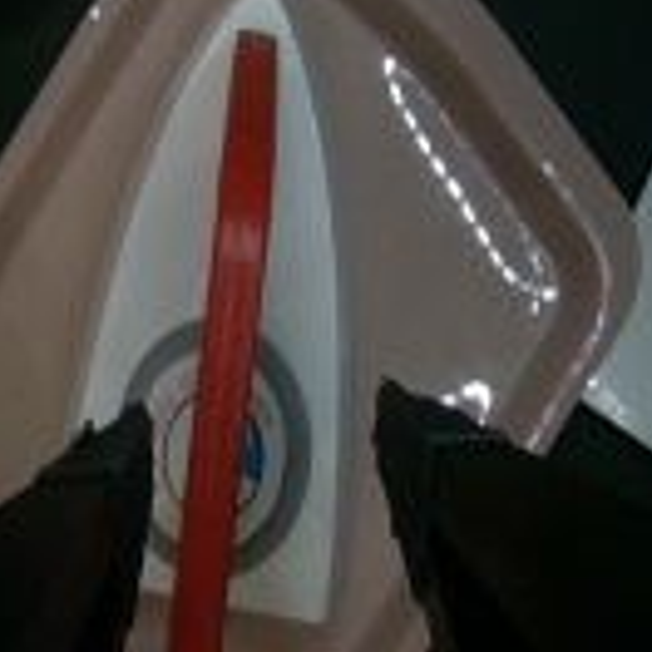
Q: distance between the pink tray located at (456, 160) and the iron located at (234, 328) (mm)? 99 mm
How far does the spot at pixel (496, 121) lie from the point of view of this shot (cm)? Roughly 21.3 cm from the viewpoint.
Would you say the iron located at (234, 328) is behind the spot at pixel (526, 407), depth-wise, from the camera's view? no
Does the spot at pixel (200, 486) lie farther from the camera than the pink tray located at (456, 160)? no
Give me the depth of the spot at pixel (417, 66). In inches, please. Roughly 8.5 in.
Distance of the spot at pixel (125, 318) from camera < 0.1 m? no
